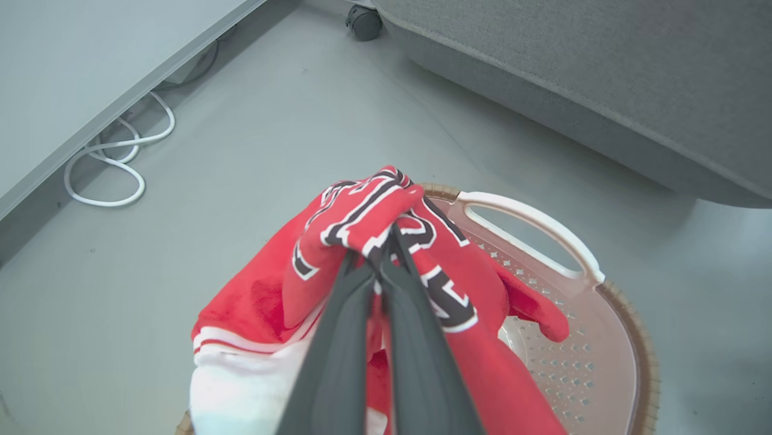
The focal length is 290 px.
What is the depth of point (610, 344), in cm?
19.5
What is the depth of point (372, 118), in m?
0.469
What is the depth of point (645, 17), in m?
0.219
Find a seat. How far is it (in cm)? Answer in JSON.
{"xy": [602, 73], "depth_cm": 26.7}
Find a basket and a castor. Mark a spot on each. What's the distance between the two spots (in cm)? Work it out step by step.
Basket: pixel (639, 338), depth ≈ 17.8 cm
Castor: pixel (363, 21), depth ≈ 52.1 cm
Difference across the image ≈ 46.2 cm
Depth difference = 52.1 − 17.8 = 34.3 cm
Straight-line distance = √(difference across the image² + depth difference²) = √(46.2² + 34.3²) = 57.5 cm
